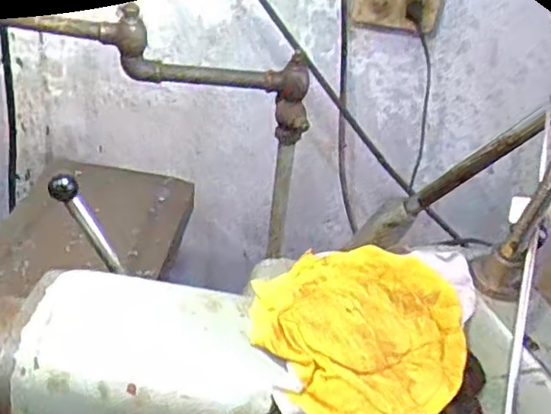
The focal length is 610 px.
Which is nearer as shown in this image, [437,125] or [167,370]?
[167,370]

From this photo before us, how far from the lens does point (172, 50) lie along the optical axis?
3.223 feet

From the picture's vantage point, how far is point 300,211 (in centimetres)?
114.0

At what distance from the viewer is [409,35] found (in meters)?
0.873

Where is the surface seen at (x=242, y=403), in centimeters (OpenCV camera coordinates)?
(-2.1, 12.7, 39.8)

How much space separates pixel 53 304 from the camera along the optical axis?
1.448ft

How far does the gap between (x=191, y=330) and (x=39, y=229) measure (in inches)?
15.45

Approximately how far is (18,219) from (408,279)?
52.3 centimetres

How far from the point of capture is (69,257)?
71.4 cm

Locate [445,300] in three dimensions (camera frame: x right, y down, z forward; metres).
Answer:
(0.120, 0.066, 0.438)

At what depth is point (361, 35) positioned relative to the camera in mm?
898

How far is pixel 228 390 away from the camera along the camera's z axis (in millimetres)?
402

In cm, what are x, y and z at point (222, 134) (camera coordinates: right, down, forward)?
(-9.5, -13.1, 109.1)

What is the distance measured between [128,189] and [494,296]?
0.556 meters

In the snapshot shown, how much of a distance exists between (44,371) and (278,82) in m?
0.327

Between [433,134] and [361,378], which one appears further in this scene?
[433,134]

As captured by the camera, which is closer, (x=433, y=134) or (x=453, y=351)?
(x=453, y=351)

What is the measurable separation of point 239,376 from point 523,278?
198 mm

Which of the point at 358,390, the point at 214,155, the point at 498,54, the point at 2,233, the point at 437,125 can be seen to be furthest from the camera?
the point at 214,155

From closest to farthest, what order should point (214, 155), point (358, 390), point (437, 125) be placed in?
1. point (358, 390)
2. point (437, 125)
3. point (214, 155)

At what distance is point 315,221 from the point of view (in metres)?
1.133

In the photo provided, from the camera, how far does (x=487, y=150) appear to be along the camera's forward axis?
487mm

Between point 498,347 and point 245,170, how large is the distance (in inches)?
30.88
